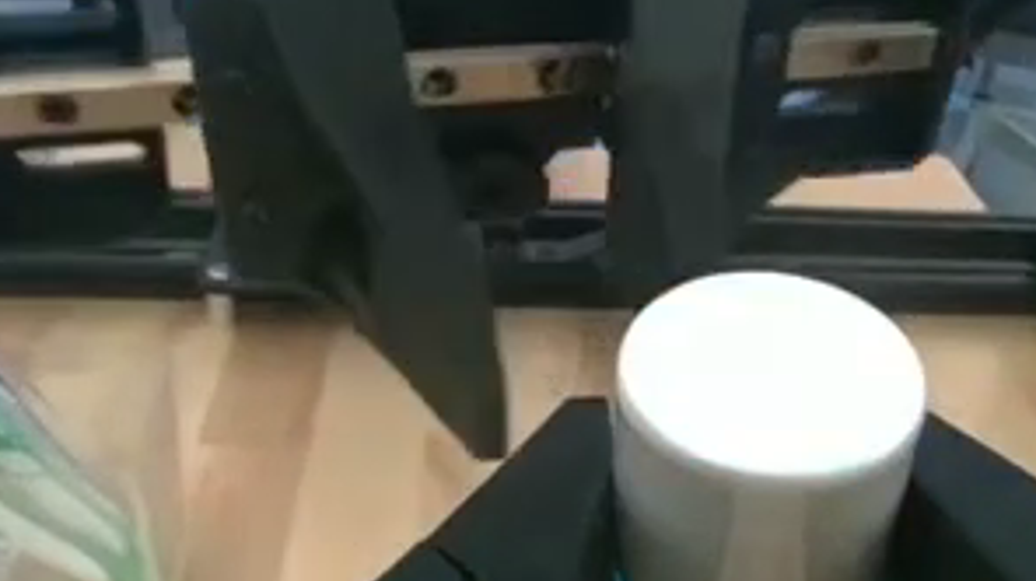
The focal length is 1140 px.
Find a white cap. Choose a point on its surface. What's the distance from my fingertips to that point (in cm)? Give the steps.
Where the fingertips would meet: at (746, 429), depth ≈ 11.0 cm
White cap: at (768, 372), depth ≈ 8.2 cm
Ahead = object depth − fingertip depth = 8.2 − 11.0 = -2.8 cm
Right of the fingertips ≈ -0.1 cm
Down from the fingertips ≈ -0.9 cm
Straight-line distance = √(ahead² + right² + down²) = √((-2.8)² + (-0.1)² + (-0.9)²) = 2.9 cm
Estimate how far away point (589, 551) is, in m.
0.076
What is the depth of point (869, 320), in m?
0.087
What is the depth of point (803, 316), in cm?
8.7
